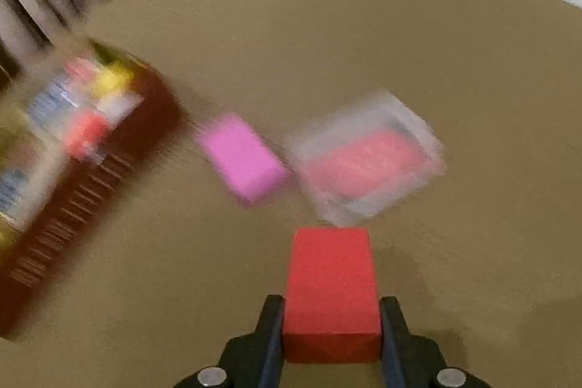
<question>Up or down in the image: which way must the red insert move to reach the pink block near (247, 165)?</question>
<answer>Up.</answer>
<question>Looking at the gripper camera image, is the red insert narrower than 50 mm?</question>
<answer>Yes.</answer>
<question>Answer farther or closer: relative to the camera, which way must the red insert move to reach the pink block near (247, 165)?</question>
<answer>Farther.</answer>
